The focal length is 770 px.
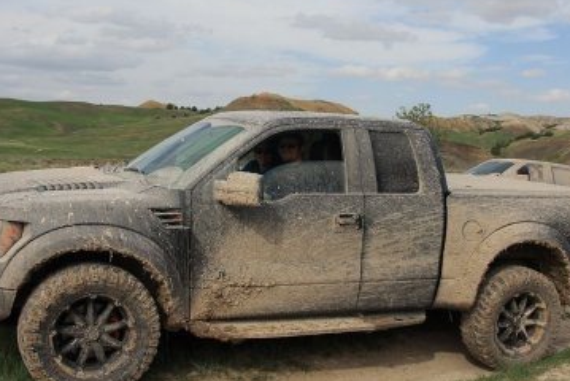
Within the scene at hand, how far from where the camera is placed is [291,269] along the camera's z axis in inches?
256

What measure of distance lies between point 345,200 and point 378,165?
0.54 meters

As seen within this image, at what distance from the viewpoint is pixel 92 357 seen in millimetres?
6170

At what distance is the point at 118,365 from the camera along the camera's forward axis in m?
6.10

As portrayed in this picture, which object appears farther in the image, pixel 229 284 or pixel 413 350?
pixel 413 350

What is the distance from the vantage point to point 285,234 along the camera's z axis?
6.46 m

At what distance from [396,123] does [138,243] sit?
8.99 ft

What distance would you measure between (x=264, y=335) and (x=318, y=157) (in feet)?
5.35

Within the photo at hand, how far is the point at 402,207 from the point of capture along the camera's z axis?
271 inches

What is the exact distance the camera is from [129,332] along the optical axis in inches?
240

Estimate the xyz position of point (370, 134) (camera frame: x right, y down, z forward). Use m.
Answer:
(0.79, -0.52, 7.08)

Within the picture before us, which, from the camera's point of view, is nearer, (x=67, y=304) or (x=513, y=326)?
(x=67, y=304)

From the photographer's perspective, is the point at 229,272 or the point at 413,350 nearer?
the point at 229,272

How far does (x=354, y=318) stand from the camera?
6.83m

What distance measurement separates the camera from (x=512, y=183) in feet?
27.6

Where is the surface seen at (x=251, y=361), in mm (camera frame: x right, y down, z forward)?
(-316, 1619, 7329)

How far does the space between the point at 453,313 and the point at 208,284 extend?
10.7 ft

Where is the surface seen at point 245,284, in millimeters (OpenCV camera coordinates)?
(-329, 783, 6390)

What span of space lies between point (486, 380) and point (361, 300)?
1319 millimetres

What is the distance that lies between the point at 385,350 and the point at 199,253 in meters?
2.80

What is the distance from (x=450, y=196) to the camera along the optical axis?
7.15 metres
